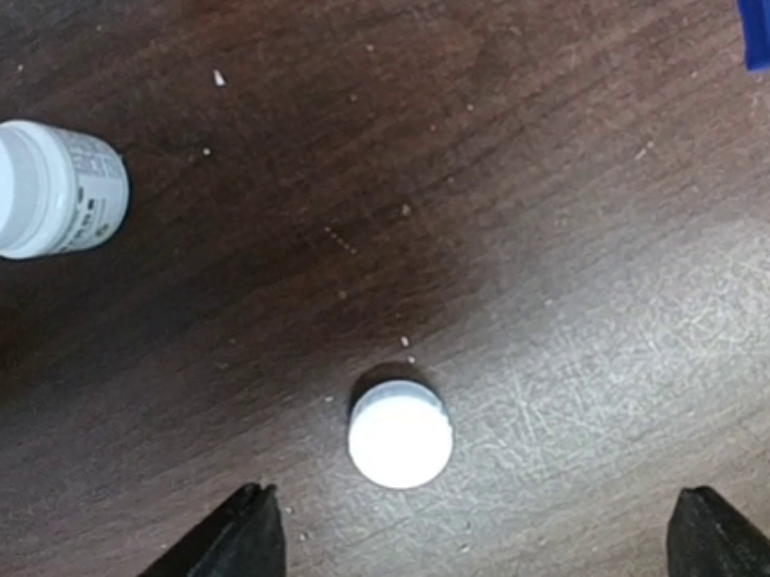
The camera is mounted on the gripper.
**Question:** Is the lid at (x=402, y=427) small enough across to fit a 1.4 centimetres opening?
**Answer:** No.

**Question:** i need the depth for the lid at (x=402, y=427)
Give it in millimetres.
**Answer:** 158 millimetres.

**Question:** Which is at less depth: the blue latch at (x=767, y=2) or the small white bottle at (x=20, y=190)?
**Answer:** The small white bottle.

